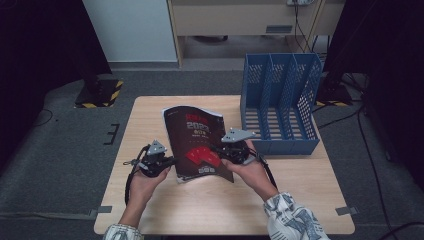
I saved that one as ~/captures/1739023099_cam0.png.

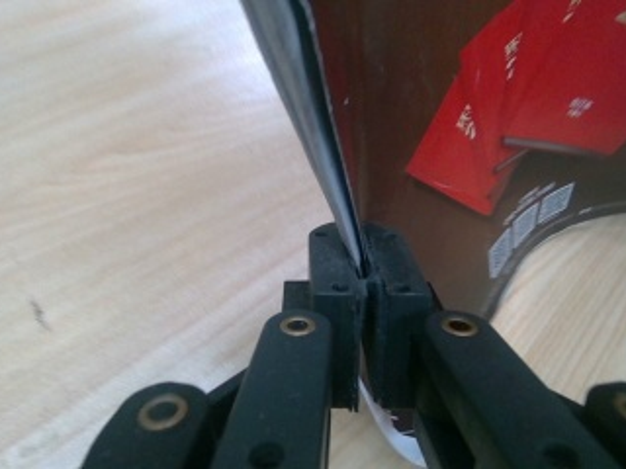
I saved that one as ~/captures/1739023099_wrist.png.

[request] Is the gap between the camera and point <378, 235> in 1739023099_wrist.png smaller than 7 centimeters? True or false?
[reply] false
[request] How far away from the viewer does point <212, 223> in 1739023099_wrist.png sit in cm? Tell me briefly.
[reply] About 20.1 centimeters from the camera.
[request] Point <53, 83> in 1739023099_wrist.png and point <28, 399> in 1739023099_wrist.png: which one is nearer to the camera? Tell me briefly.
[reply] It looks like point <28, 399> in 1739023099_wrist.png is nearer.
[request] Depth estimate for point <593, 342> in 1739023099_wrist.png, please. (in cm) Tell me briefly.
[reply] Estimated at 18.2 centimeters.
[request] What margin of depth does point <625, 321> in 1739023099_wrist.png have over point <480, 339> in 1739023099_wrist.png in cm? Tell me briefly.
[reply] About 12.0 centimeters further away.
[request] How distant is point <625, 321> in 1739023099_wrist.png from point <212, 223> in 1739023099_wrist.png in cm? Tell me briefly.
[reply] Roughly 19.2 centimeters in a straight line.
